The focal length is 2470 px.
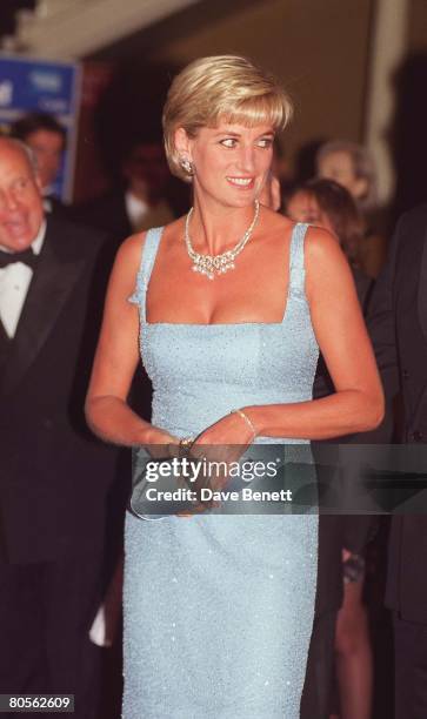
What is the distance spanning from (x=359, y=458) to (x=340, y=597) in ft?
3.02

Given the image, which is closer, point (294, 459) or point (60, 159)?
point (294, 459)

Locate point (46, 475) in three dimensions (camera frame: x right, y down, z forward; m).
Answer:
(-0.52, 0.36, 7.66)

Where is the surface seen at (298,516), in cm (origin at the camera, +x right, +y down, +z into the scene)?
(18, 33, 517)

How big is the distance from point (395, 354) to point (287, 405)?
0.75 m

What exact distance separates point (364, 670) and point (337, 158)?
2781mm

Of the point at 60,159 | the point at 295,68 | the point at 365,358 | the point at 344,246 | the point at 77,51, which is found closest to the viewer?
the point at 365,358

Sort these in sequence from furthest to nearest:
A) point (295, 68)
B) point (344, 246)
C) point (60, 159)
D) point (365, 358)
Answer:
1. point (295, 68)
2. point (60, 159)
3. point (344, 246)
4. point (365, 358)

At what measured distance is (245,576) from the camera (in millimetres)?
5109

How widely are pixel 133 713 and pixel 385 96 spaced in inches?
362

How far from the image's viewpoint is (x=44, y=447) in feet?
25.0

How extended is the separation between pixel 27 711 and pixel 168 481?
105 inches

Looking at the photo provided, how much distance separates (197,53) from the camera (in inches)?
741

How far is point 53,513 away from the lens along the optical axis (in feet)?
25.2

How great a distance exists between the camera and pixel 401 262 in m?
5.55

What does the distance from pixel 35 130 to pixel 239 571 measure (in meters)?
7.59

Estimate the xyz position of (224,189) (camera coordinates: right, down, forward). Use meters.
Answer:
(0.02, -0.35, 5.12)

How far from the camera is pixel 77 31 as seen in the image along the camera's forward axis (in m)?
21.2

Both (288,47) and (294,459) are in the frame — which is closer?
(294,459)

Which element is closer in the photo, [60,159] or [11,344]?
[11,344]

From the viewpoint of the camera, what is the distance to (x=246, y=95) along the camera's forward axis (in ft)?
16.1

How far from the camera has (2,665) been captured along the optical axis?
295 inches

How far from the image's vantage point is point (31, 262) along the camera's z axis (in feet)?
25.1
